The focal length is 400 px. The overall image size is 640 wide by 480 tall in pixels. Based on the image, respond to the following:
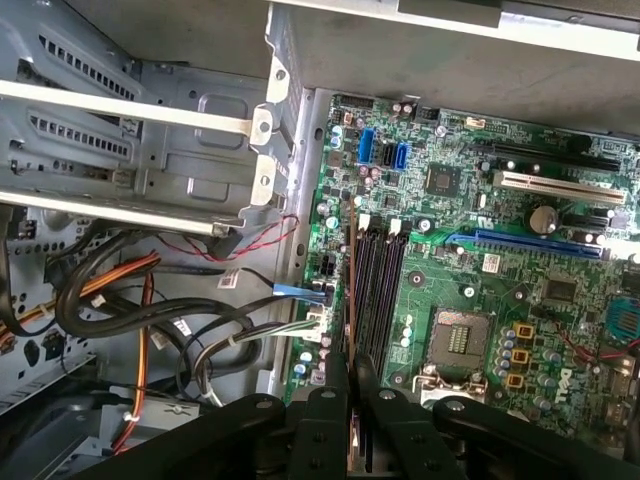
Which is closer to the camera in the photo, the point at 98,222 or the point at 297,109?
the point at 98,222

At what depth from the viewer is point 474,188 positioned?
10.89 inches

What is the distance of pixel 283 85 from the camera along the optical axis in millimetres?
133

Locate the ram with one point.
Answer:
(350, 281)

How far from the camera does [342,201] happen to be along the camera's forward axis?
27.7 centimetres

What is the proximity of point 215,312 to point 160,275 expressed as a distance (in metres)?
0.061

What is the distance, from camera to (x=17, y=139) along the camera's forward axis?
175 millimetres

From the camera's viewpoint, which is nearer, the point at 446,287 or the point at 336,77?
the point at 336,77

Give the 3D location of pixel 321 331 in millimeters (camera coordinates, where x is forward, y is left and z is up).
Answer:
(272, -1, -60)

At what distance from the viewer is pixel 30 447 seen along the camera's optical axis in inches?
8.28

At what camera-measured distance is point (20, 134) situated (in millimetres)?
176

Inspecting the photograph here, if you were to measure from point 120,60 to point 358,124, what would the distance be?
159mm

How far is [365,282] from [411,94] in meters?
0.128

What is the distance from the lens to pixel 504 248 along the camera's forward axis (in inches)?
11.02

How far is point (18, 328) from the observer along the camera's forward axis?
16.9 cm

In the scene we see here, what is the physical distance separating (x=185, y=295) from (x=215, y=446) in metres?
0.216

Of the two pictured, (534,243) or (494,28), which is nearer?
(494,28)

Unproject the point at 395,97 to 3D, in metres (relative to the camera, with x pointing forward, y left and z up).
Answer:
(0.264, -0.050, 0.098)
